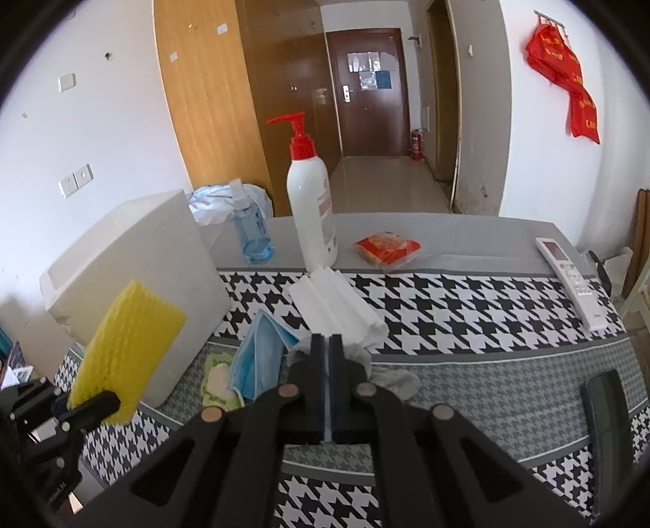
What's the distance from my viewpoint to the blue spray bottle at column 250, row 227?
33.2 centimeters
How big is the depth gap between the red packet at column 386, row 247 and the green tissue pack at column 217, row 382?
13.3 centimeters
What's the range from the camera to the grey cloth at column 394, row 379?
19.0 centimeters
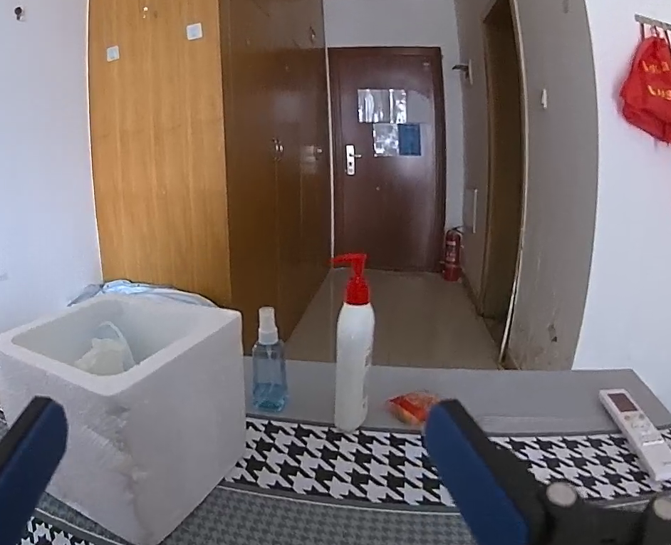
What's the distance from my viewpoint to the blue spray bottle at column 270, row 362?
50.5 centimeters
How big is the depth gap between the surface at column 381, row 116 and the box at column 131, row 433?
343.2 centimeters
What's the range from the camera to the surface at column 361, row 115?
371.0 centimeters
